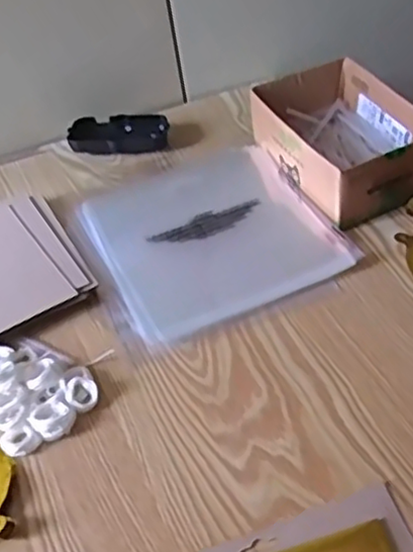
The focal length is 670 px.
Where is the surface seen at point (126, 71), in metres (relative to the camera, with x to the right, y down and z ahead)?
(-0.095, -0.250, 0.863)

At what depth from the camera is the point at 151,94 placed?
87.6 centimetres

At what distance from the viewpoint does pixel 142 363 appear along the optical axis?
1.856 feet

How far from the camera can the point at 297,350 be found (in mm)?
555

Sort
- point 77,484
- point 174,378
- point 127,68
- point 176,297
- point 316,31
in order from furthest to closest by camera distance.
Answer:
point 316,31
point 127,68
point 176,297
point 174,378
point 77,484

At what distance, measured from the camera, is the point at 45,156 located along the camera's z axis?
81.8 centimetres

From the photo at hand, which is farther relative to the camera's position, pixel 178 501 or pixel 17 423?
pixel 17 423

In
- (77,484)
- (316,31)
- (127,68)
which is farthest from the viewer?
(316,31)

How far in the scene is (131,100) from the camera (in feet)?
2.888

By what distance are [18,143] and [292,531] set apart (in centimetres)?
62.6

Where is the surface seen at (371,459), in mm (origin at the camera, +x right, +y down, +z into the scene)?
(120, 134, 471)

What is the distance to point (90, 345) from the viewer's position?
1.941 ft

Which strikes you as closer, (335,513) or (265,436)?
(335,513)

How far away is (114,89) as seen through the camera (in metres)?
0.874

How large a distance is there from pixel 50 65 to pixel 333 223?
418 millimetres

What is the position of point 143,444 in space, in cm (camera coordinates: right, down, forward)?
(-4.7, 12.8, 50.8)

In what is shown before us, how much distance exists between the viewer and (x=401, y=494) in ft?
1.467

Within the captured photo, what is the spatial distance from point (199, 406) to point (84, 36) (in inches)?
20.24

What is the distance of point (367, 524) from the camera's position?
42.8cm

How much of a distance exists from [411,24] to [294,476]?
32.09 inches

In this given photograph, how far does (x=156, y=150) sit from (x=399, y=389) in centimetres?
42.4

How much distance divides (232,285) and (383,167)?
0.183m
